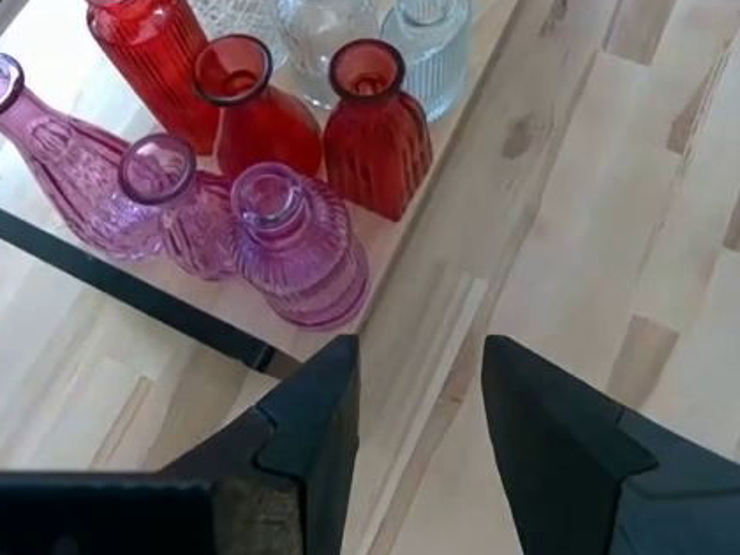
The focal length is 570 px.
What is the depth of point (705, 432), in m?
0.35
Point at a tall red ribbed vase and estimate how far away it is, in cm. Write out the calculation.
Position in the image: (145, 27)
Edges: (125, 76), (196, 22)
Size in pixels = sqrt((196 - 125)**2 + (76 - 22)**2) = 89 px
Actual size ~ 4.8 cm
Distance from the camera = focal length * actual size / size in pixels = 570 * 4.8 / 89 = 30.7 cm
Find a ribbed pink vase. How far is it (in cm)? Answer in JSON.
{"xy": [164, 180], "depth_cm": 26.2}
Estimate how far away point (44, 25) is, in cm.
49.7
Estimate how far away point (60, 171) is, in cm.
29.4
